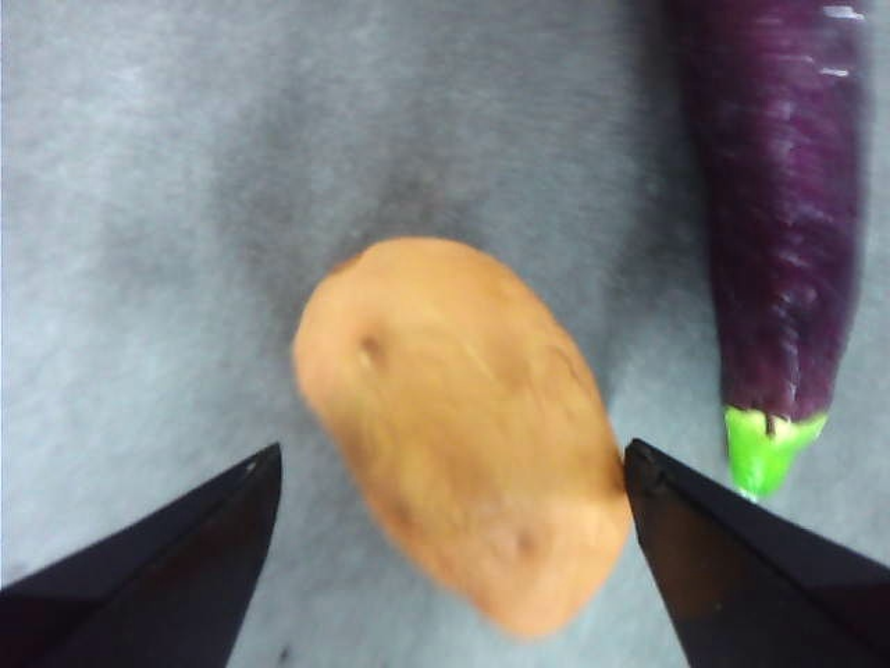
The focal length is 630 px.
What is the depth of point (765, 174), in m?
0.149
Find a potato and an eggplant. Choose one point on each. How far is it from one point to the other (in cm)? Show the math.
Potato: pixel (455, 397), depth ~ 12.2 cm
Eggplant: pixel (773, 75), depth ~ 14.2 cm
Offset across the image ~ 10.0 cm
Depth offset = 14.2 - 12.2 = 2.0 cm
Distance = sqrt(offset across the image**2 + depth offset**2) = sqrt(10.0**2 + 2.0**2) = 10.2 cm
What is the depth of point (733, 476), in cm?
19.7
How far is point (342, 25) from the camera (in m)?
0.161
